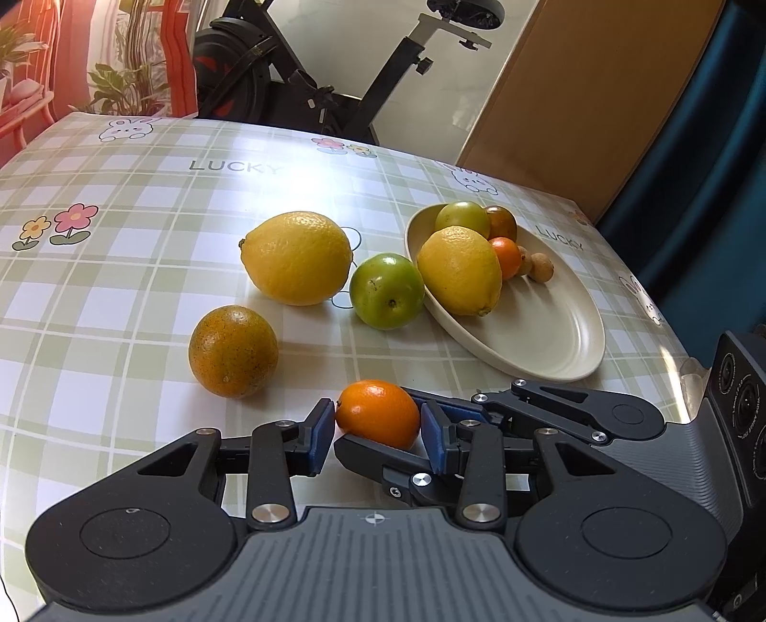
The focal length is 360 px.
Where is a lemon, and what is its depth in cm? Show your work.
Location: (297, 259)
Endpoints: (252, 282), (346, 235)
Apparent size = sqrt((346 - 252)^2 + (282 - 235)^2) = 105 px
Physical size: about 5.7 cm
Distance = focal length * physical size / apparent size = 360 * 5.7 / 105 = 19.5 cm
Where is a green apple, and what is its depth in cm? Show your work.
Location: (387, 291)
Endpoints: (374, 255), (398, 327)
Apparent size = sqrt((398 - 374)^2 + (327 - 255)^2) = 76 px
Physical size: about 4.4 cm
Distance = focal length * physical size / apparent size = 360 * 4.4 / 76 = 20.8 cm
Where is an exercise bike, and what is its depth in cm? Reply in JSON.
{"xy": [297, 82], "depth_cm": 69.4}
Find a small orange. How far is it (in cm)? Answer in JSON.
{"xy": [378, 414], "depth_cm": 13.9}
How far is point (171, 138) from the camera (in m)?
0.304
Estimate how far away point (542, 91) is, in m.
0.479
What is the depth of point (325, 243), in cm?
18.2
